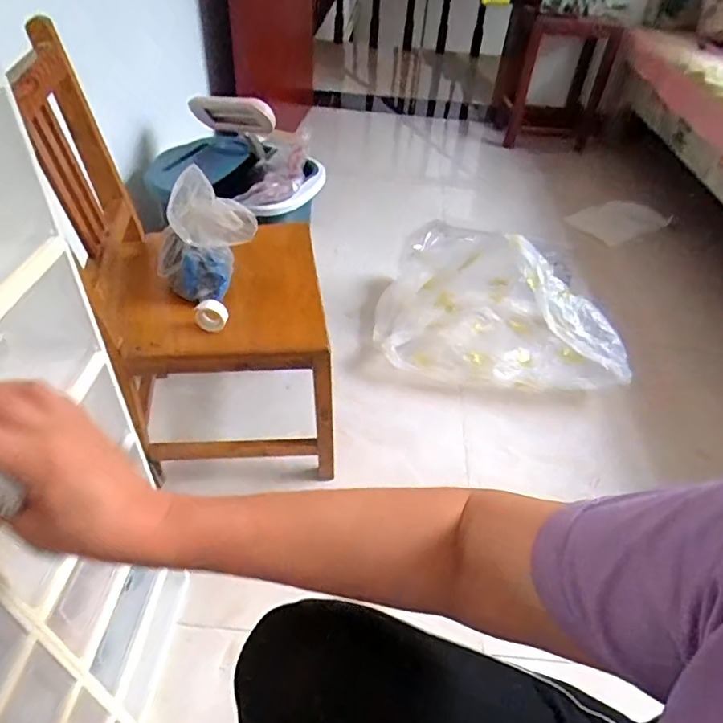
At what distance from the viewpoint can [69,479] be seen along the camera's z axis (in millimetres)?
300

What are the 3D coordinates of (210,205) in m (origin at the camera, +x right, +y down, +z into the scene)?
(-0.197, -0.204, 0.690)

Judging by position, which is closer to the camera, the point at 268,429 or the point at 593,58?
the point at 268,429

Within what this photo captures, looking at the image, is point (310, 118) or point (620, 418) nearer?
point (620, 418)

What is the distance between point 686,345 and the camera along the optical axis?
149.8 centimetres

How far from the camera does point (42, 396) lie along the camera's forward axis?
0.32m

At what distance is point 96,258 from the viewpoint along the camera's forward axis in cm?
75.1

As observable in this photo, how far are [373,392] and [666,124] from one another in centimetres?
158.5

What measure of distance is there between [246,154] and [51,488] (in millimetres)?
1067

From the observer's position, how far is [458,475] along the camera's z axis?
110.9 centimetres

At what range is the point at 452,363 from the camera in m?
1.25

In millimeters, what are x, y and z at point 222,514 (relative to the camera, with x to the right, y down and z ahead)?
(-87, 96, 330)

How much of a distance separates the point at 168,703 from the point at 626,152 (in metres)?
2.78

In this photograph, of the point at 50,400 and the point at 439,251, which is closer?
the point at 50,400

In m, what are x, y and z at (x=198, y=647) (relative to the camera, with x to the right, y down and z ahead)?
(-0.230, 0.403, 0.746)

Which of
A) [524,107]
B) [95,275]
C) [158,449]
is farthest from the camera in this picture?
[524,107]

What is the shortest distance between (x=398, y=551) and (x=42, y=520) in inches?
8.19

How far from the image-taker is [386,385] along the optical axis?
1202 millimetres

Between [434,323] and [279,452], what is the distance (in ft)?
1.80

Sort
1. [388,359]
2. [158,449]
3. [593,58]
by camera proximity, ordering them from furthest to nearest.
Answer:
[593,58] → [388,359] → [158,449]

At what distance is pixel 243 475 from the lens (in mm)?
984

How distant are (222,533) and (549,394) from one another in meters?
1.03

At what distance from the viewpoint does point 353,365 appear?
122.3cm
